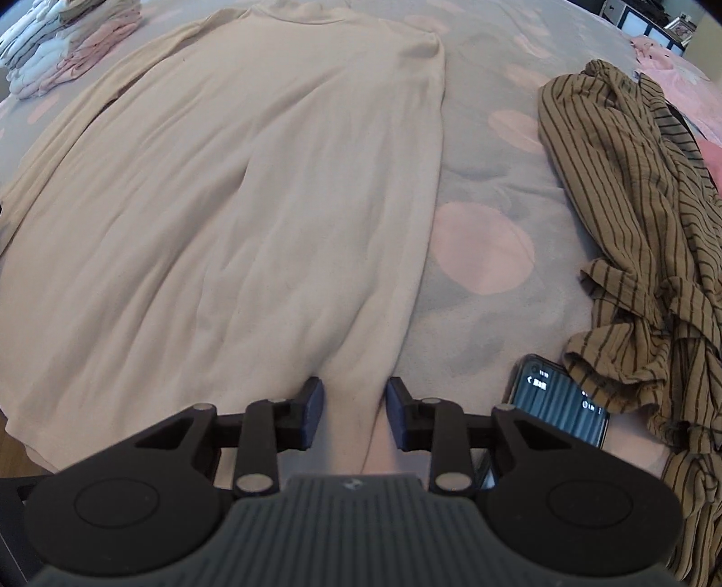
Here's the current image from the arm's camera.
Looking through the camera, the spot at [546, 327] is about 18 centimeters away.
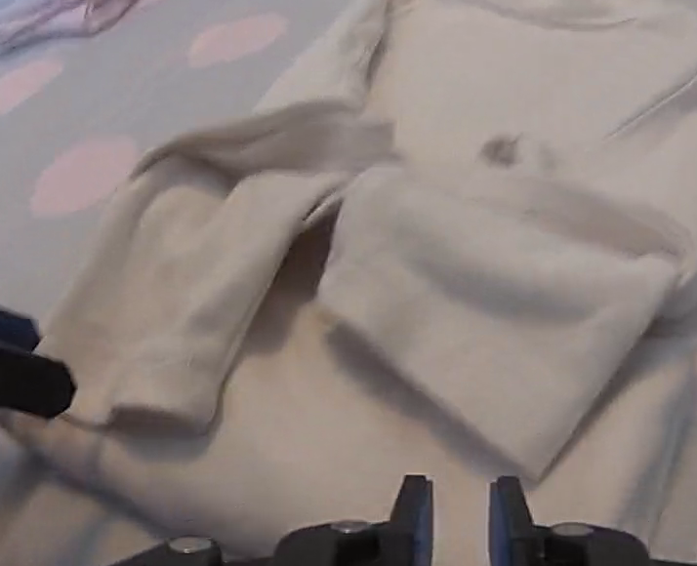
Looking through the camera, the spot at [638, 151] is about 33 centimeters away.
